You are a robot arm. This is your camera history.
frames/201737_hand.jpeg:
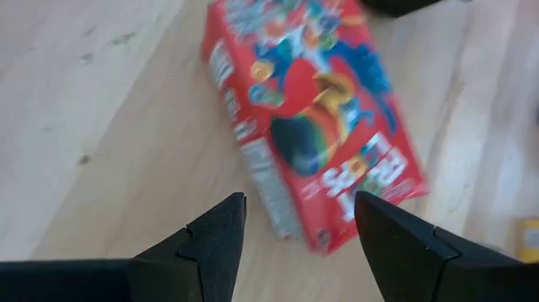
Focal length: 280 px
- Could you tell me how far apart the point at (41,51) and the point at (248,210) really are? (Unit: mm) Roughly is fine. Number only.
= 122
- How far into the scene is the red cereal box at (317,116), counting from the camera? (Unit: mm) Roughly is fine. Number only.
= 121
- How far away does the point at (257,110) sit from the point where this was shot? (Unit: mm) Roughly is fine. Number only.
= 113
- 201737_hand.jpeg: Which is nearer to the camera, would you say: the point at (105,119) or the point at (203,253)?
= point at (203,253)
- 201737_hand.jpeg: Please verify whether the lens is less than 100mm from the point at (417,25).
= Nope
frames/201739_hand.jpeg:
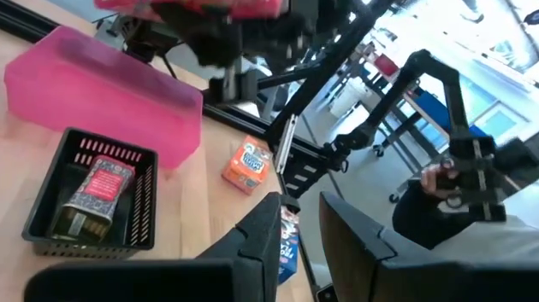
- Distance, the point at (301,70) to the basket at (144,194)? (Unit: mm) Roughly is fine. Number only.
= 427
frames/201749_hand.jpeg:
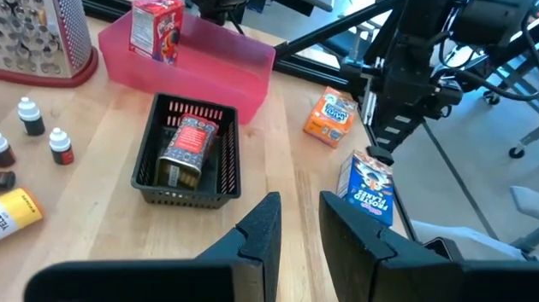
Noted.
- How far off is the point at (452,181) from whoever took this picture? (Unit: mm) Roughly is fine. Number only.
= 2097
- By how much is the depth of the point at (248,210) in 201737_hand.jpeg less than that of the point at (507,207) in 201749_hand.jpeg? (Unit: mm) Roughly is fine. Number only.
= 1968
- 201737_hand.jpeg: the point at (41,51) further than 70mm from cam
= Yep
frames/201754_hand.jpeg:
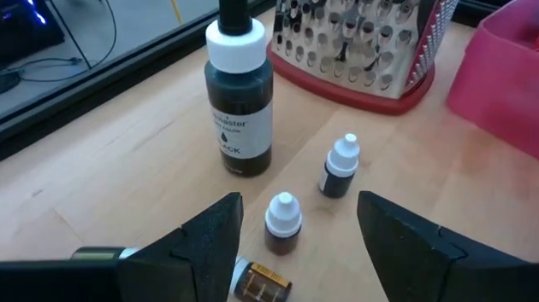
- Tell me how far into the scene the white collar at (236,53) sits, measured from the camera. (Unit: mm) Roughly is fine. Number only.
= 120
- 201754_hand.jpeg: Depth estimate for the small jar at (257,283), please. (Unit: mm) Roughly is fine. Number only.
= 127
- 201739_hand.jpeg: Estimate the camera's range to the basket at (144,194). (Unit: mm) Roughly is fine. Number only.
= 354
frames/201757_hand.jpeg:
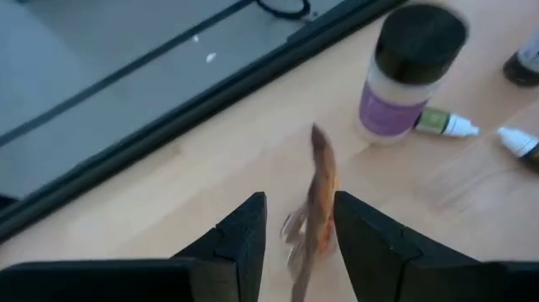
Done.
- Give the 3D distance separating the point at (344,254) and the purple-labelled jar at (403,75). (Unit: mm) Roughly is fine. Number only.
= 115
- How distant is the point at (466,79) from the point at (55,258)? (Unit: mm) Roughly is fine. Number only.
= 410
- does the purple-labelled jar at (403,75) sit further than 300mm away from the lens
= Nope
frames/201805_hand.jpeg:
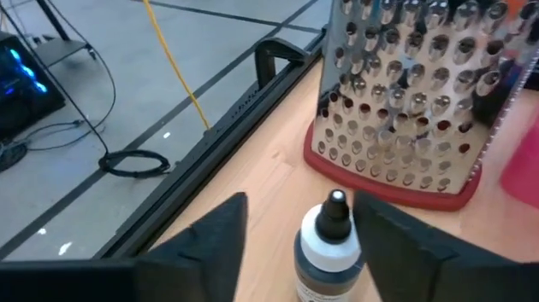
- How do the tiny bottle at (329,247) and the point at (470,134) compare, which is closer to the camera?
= tiny bottle at (329,247)
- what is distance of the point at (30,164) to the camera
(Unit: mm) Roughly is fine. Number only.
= 1518
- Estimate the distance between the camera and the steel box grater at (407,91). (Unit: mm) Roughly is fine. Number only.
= 174
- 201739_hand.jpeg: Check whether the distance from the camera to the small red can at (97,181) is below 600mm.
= Yep
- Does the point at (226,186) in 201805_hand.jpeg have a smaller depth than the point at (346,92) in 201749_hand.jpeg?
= Yep
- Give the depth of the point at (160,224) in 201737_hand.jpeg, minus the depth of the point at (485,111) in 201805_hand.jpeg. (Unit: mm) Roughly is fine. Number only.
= -31
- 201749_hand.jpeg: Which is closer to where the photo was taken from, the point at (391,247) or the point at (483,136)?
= point at (391,247)
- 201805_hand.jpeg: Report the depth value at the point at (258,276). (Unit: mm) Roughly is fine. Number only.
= 199
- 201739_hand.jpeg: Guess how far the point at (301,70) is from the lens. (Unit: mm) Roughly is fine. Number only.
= 623
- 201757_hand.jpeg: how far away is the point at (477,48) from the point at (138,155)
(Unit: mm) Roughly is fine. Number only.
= 347
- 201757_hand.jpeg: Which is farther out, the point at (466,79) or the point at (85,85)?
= point at (85,85)
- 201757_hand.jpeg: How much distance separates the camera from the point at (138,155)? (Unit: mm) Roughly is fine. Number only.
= 271
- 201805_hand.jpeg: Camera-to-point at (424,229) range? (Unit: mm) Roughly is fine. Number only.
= 72
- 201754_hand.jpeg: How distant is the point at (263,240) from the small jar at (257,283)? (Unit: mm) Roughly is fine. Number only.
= 33
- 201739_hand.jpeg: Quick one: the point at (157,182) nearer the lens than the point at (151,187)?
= Nope
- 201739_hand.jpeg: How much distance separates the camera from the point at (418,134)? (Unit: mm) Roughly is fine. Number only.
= 3729
